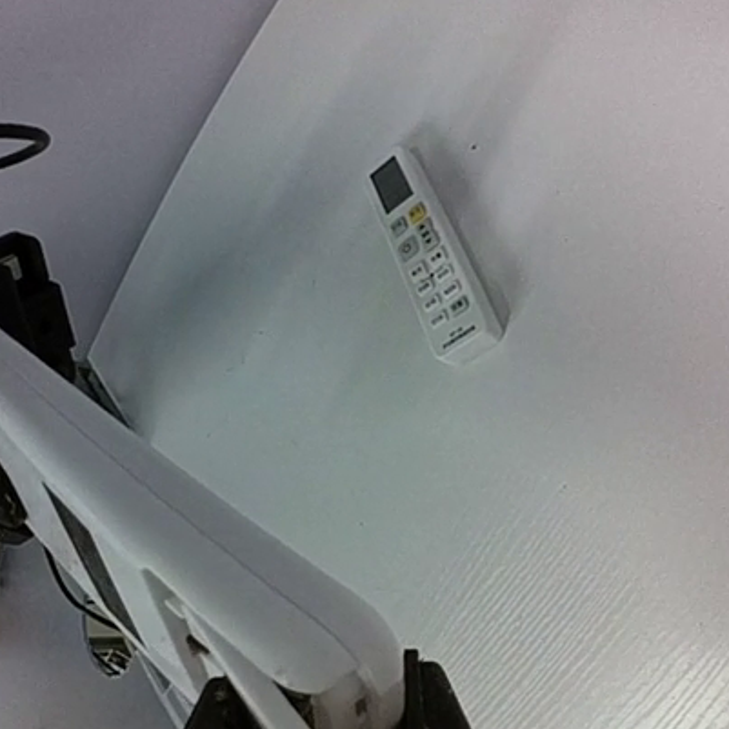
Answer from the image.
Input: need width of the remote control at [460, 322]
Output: ~3.8 centimetres
